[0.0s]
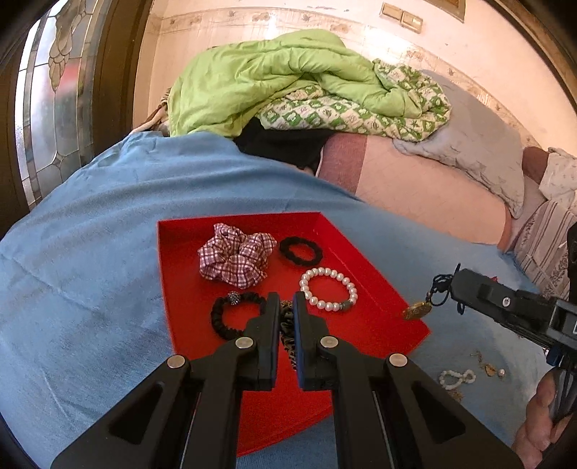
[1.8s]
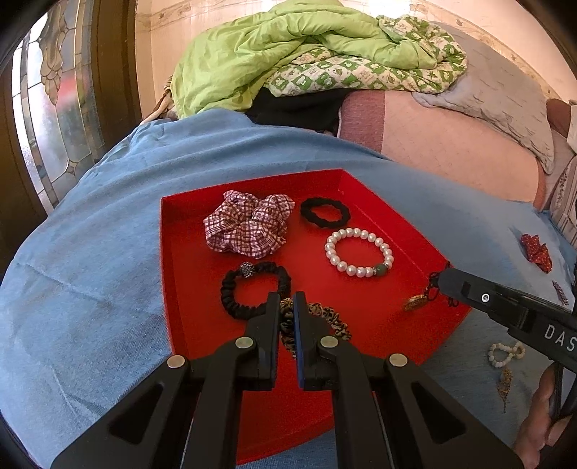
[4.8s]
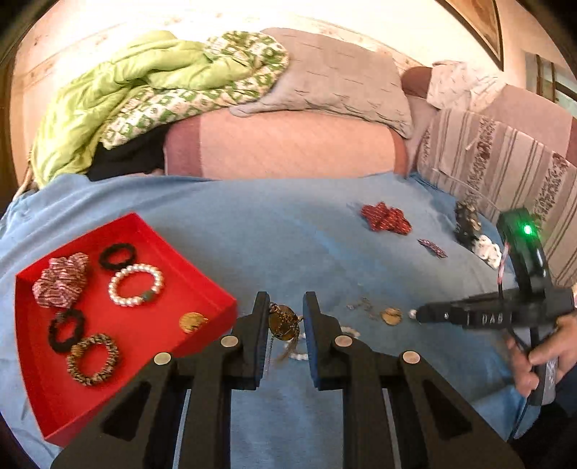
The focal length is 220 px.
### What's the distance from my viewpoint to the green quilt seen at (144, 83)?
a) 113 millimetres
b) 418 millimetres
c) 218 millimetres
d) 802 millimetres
b

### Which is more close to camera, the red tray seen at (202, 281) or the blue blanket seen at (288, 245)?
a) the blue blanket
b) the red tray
b

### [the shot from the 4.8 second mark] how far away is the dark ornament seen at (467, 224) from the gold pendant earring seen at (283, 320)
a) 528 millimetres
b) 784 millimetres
a

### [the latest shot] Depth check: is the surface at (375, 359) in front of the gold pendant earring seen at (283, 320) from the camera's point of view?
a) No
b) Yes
b

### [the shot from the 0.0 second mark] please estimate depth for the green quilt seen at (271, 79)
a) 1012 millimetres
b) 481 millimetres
b

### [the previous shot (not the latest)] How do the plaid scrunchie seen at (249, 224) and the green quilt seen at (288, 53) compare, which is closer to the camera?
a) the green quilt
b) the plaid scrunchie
b

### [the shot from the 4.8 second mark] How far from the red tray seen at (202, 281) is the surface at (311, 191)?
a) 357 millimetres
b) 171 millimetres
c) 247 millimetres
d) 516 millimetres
a

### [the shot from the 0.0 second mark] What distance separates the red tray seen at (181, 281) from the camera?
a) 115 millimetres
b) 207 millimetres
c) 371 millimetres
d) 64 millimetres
b

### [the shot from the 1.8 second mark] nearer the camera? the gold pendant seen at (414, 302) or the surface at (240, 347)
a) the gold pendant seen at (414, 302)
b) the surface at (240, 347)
b

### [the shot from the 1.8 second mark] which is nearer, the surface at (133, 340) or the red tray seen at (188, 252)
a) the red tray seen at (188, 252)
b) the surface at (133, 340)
b

